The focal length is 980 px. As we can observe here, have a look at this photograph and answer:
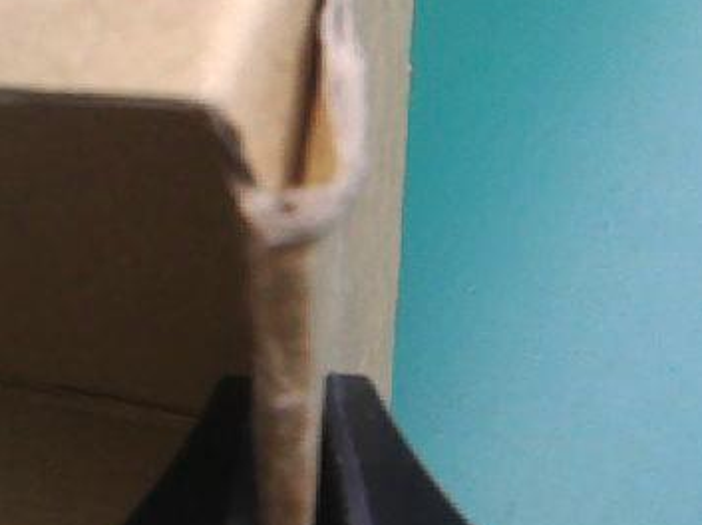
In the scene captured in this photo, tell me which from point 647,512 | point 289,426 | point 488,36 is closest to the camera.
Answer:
point 289,426

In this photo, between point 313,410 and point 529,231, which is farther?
point 529,231

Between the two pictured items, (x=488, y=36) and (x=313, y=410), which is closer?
(x=313, y=410)

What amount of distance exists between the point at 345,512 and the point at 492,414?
179 millimetres

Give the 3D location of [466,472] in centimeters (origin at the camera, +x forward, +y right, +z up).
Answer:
(25.8, 2.9, -5.3)

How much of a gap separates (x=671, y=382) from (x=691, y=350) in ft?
0.037

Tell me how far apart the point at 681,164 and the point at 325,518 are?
0.762 feet

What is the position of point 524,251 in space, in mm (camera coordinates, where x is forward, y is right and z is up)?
(290, 50, 3)

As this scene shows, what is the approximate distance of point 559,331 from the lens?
277 millimetres

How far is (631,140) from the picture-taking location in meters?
0.307

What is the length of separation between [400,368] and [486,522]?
0.148ft

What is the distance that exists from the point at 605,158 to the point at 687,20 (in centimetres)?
6.5

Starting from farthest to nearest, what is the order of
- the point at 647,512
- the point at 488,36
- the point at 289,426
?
1. the point at 488,36
2. the point at 647,512
3. the point at 289,426

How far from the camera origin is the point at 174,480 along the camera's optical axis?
0.305ft

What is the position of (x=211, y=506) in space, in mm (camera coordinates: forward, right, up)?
(89, -12, -22)

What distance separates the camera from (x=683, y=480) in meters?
0.255

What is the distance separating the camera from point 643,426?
262 mm

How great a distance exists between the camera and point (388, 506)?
0.090m

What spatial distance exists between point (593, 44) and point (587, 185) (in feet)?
0.188

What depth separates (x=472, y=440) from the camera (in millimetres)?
262

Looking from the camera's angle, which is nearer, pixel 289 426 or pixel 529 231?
pixel 289 426

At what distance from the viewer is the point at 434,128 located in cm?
31.4

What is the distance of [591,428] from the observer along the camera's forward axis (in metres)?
0.262
